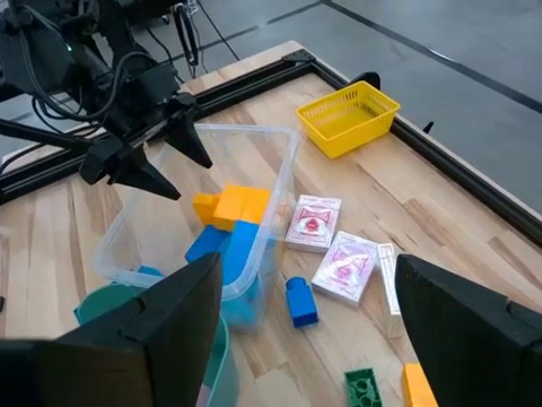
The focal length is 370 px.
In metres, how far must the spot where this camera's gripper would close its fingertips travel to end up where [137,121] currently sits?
0.374

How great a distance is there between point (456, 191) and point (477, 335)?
552mm

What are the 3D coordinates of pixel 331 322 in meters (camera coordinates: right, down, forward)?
(0.076, 0.149, 0.459)

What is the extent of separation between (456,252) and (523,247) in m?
0.085

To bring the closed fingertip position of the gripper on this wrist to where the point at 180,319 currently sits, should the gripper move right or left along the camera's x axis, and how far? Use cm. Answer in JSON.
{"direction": "left", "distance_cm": 3.0}

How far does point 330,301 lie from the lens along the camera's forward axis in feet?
1.572

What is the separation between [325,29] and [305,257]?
2.756 metres

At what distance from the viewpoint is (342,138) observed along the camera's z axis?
0.621 metres

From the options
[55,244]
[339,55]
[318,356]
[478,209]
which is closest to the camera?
[318,356]

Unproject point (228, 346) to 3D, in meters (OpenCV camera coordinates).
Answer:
(-0.038, 0.130, 0.335)

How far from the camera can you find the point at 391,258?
481mm

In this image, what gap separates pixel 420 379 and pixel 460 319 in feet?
1.179

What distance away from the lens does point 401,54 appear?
2.443 metres

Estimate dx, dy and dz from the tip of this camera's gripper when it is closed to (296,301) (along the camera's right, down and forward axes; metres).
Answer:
(0.020, 0.102, 0.346)

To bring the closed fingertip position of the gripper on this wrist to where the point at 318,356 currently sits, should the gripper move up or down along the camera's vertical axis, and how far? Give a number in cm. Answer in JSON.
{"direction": "down", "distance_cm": 16.3}

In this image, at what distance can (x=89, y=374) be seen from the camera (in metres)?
0.044

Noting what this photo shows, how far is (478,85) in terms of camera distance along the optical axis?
2.097 m

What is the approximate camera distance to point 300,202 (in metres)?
0.576

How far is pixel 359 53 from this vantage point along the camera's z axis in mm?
2546

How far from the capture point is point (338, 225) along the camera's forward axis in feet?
1.830

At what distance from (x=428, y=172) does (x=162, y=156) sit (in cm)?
41.7

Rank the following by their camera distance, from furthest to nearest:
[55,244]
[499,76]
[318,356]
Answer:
[499,76], [55,244], [318,356]

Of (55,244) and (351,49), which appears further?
(351,49)

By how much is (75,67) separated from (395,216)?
45.1cm

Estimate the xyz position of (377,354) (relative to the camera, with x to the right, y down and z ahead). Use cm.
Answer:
(12.5, 17.6, 42.5)

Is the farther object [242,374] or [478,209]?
[478,209]

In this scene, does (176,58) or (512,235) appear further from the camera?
(176,58)
